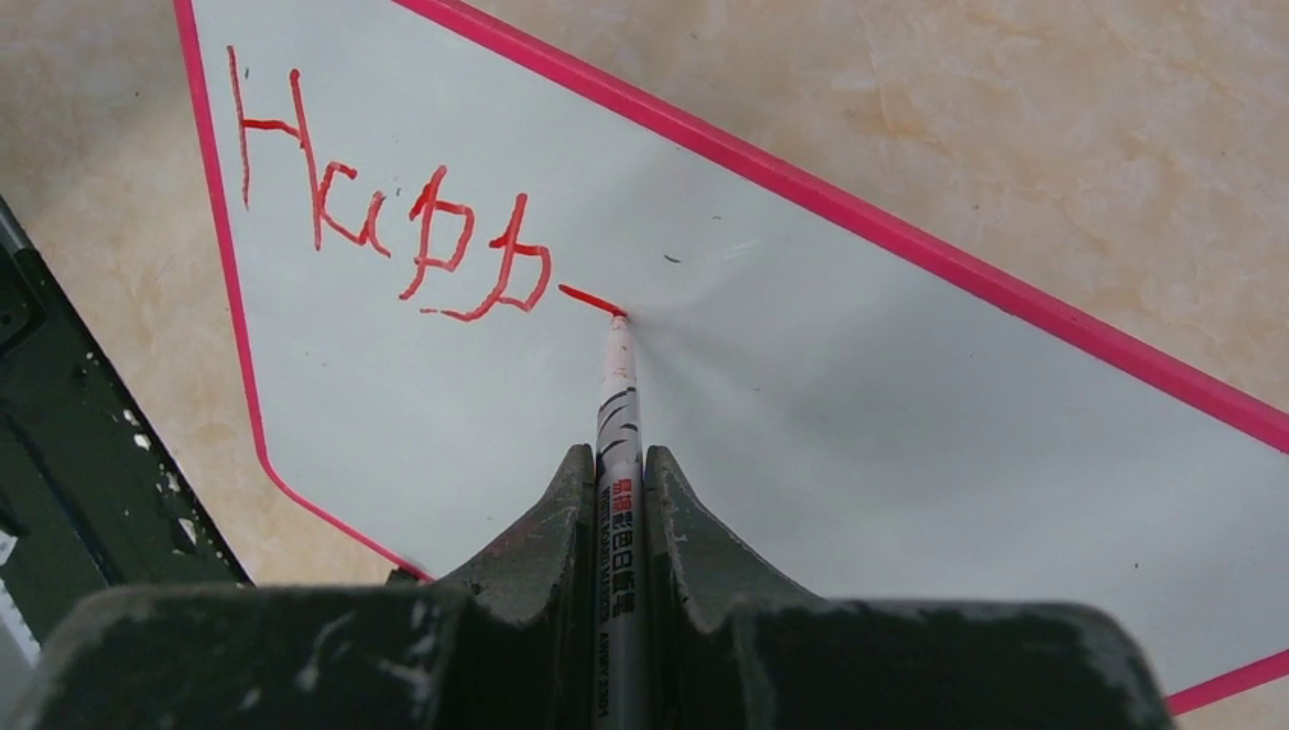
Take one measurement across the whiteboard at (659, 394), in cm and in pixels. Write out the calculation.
Actual size ≈ 35.6 cm
Edge pixels: (208, 174), (1249, 683)
Size in pixels = sqrt((1249 - 208)^2 + (683 - 174)^2) = 1159 px
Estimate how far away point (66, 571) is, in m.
0.38
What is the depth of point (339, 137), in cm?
19.4
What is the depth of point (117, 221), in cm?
40.1
